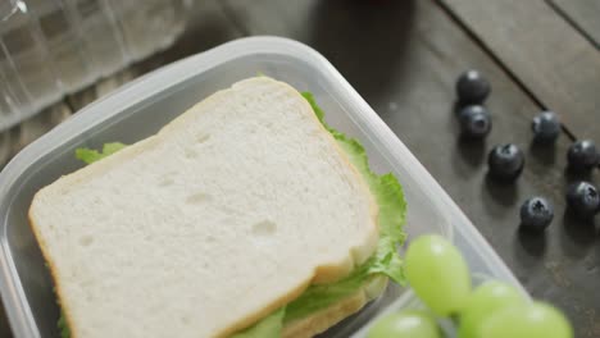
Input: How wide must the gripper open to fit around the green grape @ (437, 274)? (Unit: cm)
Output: Something like 2.0 centimetres.
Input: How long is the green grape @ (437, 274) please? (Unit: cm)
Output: Probably 2.9 centimetres.
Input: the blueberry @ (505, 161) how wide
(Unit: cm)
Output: It measures about 1.6 centimetres.
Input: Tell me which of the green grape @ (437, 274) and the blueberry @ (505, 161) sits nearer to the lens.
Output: The green grape is nearer.
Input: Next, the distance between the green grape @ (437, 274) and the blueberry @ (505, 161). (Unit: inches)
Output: About 4.8 inches.
